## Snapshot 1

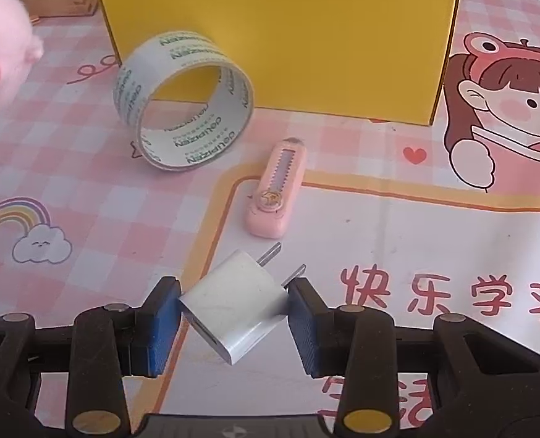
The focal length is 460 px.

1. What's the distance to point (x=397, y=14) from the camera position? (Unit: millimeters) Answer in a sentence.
It's roughly 253 millimeters from the lens.
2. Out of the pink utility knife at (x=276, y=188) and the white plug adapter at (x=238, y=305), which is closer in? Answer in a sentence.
The white plug adapter is the nearer one.
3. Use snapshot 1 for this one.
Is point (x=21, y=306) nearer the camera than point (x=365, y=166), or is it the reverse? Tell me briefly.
Point (x=21, y=306), it seems.
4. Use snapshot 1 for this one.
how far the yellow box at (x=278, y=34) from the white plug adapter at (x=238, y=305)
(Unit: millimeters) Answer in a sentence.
That's roughly 211 millimeters.
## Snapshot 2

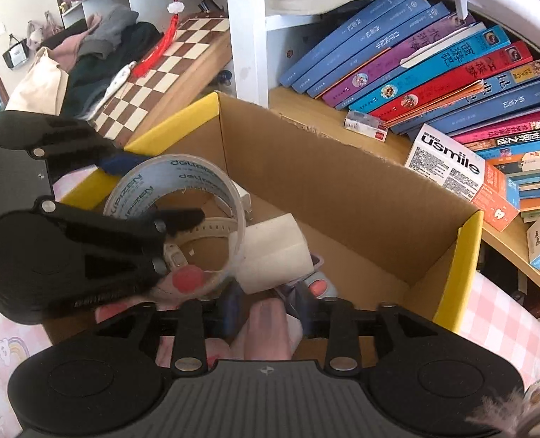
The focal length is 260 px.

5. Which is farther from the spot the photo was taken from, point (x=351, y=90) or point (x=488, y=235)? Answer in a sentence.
That would be point (x=351, y=90).
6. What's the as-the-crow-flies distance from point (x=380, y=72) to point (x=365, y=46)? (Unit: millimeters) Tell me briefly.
About 37 millimeters apart.
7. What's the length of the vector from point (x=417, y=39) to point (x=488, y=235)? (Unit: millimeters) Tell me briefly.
About 229 millimeters apart.
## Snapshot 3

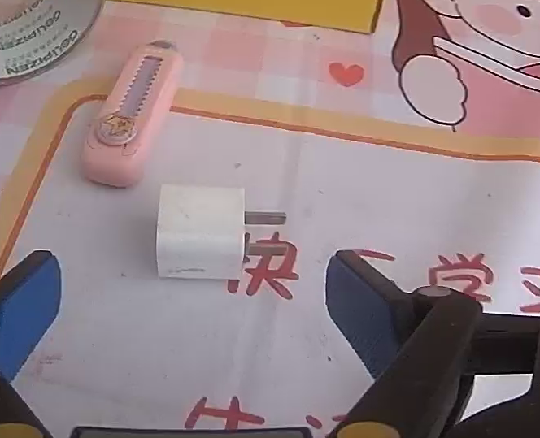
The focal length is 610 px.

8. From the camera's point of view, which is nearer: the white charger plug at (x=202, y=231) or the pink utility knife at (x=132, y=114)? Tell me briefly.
Going with the white charger plug.
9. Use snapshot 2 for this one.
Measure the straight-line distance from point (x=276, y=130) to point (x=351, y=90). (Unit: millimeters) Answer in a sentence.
They're about 172 millimeters apart.
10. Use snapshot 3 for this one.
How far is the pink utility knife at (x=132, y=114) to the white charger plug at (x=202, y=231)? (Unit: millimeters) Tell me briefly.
67 millimeters or so.
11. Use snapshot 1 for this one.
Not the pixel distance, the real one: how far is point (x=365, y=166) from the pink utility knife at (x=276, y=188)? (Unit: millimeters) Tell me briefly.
About 68 millimeters.
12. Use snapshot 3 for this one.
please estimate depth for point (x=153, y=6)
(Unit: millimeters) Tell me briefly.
Roughly 289 millimeters.
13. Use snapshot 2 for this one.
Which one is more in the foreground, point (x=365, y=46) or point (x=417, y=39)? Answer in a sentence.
Pretty sure it's point (x=417, y=39).
